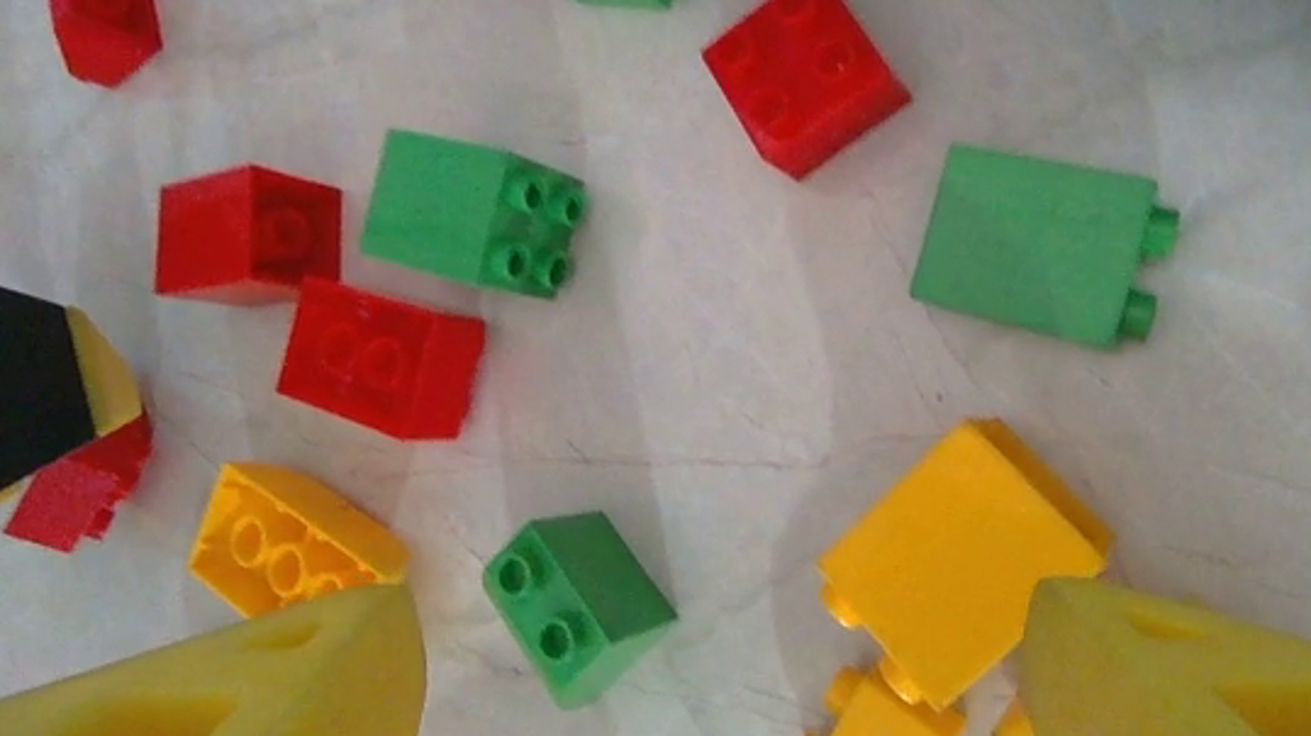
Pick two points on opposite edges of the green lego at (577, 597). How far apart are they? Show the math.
Real size ≈ 3.2 cm
Endpoints: (519, 641), (635, 556)
Size in the image = √((635 − 519)² + (641 − 556)²) = 144 px
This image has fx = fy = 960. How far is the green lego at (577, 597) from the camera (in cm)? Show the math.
Distance from the camera = focal length × real size / size in the image = 960 × 3.2 / 144 = 21.3 cm
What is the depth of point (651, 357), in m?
0.227
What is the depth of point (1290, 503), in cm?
16.6
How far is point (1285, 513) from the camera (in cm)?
16.6
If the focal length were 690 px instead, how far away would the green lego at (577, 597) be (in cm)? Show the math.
Distance from the camera = focal length × real size / size in the image = 690 × 3.2 / 144 = 15.3 cm
